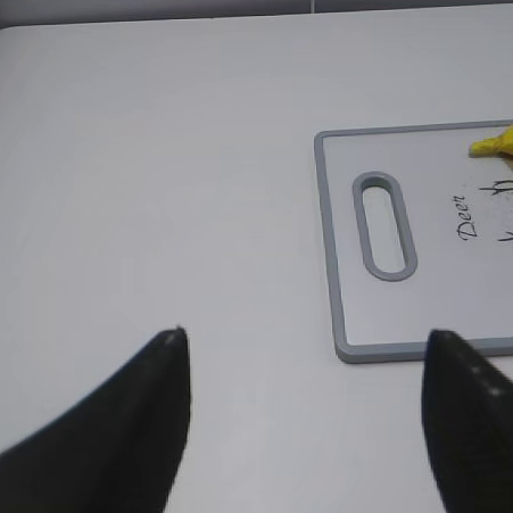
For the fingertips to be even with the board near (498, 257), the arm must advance 28.3 centimetres.
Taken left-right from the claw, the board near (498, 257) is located 14.8 centimetres right.
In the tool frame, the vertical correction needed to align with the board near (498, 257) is 9.7 centimetres down.
